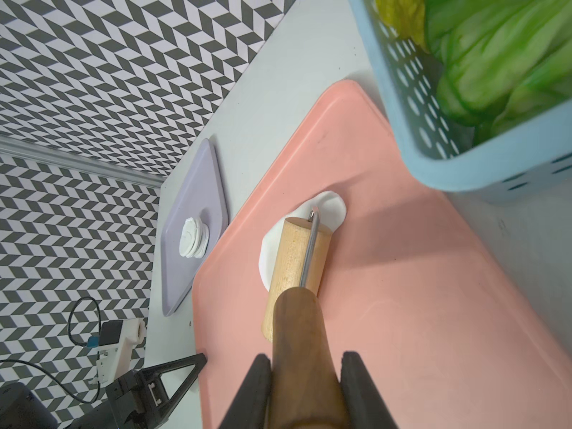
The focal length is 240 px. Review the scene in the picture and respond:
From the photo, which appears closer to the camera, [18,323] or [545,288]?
[545,288]

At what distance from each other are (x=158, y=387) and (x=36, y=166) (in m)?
0.641

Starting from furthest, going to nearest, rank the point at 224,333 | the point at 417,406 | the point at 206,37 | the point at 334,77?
the point at 206,37 → the point at 224,333 → the point at 334,77 → the point at 417,406

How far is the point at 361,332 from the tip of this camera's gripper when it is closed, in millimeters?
99

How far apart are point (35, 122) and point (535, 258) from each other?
0.835 meters

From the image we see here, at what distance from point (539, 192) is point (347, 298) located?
0.126 metres

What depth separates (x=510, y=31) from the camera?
3.58 inches

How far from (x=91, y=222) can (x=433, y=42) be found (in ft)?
2.723

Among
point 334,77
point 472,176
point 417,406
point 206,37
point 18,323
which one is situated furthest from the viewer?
point 18,323

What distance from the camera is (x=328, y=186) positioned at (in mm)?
224

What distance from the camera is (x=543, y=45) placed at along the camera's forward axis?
0.275 ft

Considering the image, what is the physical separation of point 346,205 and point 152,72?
44.9 cm

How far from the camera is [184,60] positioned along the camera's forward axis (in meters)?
0.430

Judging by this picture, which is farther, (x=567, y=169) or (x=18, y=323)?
(x=18, y=323)

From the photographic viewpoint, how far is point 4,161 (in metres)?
0.586

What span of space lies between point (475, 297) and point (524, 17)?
4.64 inches

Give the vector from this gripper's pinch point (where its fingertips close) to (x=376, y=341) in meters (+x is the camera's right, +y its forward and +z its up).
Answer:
(0.061, 0.070, -0.029)

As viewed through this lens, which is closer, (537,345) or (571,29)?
(571,29)

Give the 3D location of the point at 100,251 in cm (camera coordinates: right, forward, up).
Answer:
(-51.8, 67.5, -9.8)

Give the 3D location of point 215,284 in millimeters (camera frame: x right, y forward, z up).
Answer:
(-105, 361, -100)

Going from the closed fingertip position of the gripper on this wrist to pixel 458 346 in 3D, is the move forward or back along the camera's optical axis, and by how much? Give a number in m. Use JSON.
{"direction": "forward", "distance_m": 0.036}

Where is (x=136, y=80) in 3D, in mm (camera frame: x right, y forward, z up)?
(-279, 462, 234)

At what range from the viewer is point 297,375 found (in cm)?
6.8

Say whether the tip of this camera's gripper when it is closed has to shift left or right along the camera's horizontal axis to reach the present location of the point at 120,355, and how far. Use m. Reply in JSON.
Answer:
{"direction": "left", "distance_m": 0.230}

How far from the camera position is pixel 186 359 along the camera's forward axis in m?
0.343

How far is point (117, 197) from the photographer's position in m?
0.722

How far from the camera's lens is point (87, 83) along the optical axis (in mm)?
465
